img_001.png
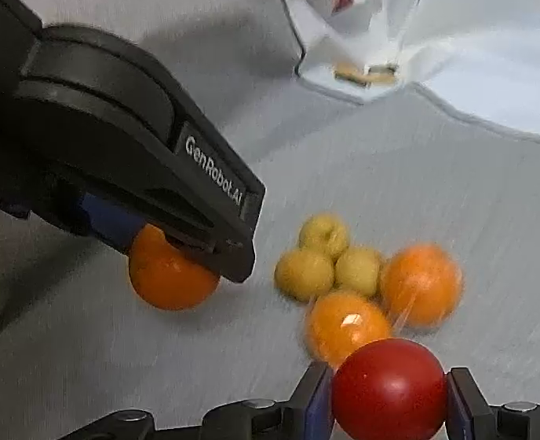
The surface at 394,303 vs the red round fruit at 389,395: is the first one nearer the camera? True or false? false
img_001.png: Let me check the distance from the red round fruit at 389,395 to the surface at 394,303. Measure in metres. about 0.140 m
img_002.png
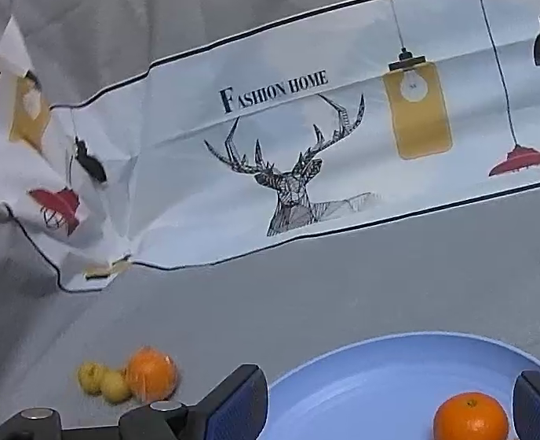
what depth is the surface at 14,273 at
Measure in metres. about 0.561 m
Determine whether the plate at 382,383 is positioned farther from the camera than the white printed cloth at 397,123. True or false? false
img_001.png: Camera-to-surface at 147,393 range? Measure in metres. about 0.261 m
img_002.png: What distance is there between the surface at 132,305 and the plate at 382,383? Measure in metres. about 0.297 m
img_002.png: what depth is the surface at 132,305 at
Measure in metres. about 0.561 m
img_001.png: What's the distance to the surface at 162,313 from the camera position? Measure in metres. about 0.300 m
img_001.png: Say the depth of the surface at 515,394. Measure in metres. about 0.234 m
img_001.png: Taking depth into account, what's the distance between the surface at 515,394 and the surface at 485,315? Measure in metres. about 0.049 m
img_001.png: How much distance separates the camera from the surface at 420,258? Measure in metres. about 0.264 m
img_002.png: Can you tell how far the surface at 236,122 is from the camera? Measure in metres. about 0.691 m
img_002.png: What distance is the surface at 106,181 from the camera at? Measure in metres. about 0.722 m
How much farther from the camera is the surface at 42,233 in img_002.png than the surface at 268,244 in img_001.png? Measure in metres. 0.283 m
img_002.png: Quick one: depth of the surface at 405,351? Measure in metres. about 0.348 m
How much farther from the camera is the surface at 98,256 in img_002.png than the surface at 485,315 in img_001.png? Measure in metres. 0.432 m
